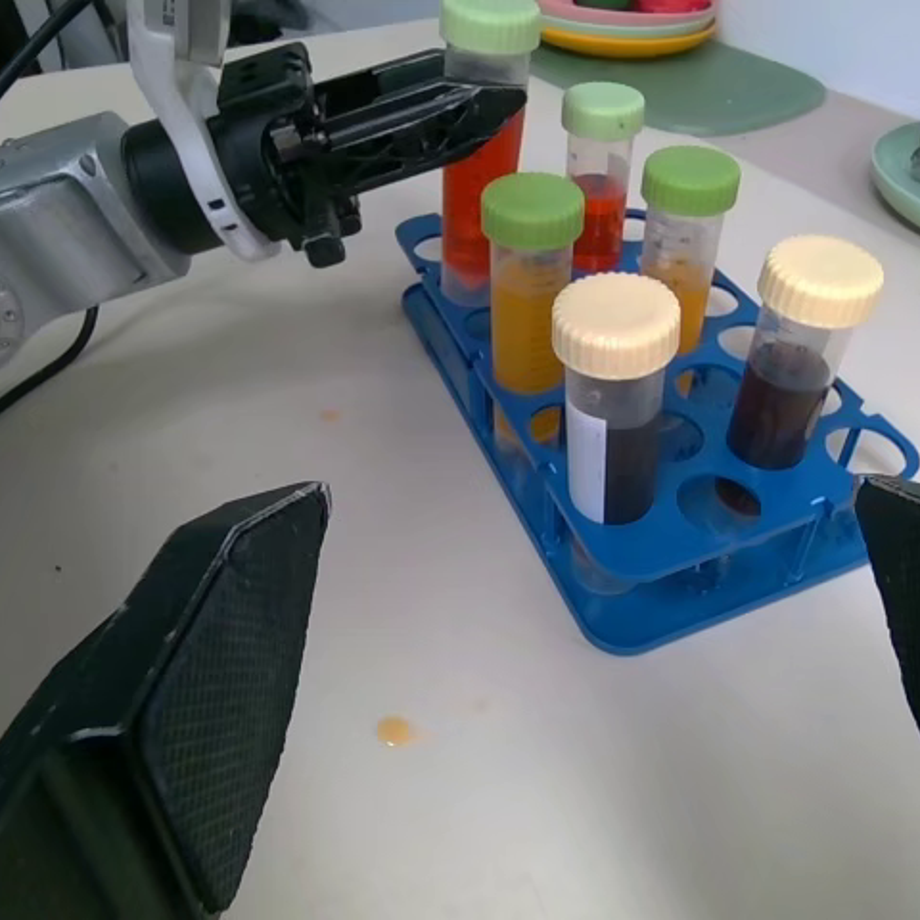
Query: To get rid of the green cap @ column 687, row 181 with a single half-width crop, which side should I cut away, left or right?
Result: right
Query: For the quickest grab of the green cap @ column 687, row 181, should the gripper parked at the right or left edge of the picture be used?
Result: right
